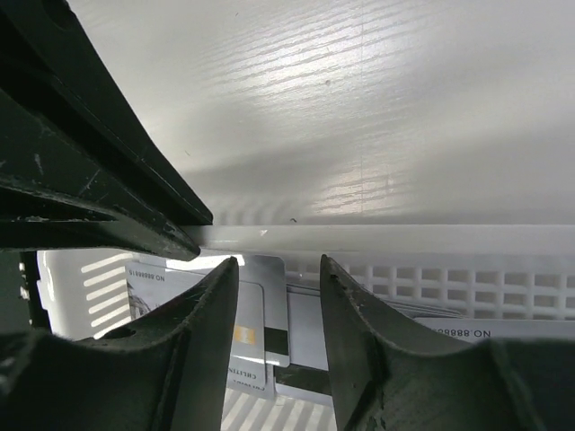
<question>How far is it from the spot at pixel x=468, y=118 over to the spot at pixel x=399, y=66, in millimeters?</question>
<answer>The estimated distance from the spot at pixel x=399, y=66 to the spot at pixel x=468, y=118 is 35 millimetres.</answer>
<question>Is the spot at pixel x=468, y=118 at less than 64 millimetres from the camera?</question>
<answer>no</answer>
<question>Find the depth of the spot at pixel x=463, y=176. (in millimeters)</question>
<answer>The z-distance from the camera to the spot at pixel x=463, y=176 is 138 millimetres.</answer>
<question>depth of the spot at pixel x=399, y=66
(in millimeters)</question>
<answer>Relative to the camera, the spot at pixel x=399, y=66 sits at a depth of 145 millimetres.</answer>
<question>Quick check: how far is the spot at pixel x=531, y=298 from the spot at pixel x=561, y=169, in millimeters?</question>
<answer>The spot at pixel x=561, y=169 lies at a distance from the spot at pixel x=531, y=298 of about 48 millimetres.</answer>
